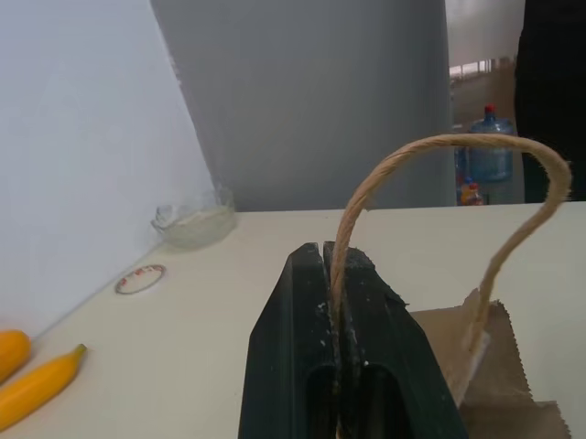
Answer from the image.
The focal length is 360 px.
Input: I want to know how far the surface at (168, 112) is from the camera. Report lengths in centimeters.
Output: 75.5 centimeters
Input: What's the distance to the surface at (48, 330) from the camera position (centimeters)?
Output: 54.9 centimeters
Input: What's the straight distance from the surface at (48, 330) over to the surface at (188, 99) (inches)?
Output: 20.2 inches
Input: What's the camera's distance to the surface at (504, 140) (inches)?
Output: 2.5 inches
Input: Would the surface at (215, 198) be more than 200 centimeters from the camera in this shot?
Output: nope
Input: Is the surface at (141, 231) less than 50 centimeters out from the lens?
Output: nope
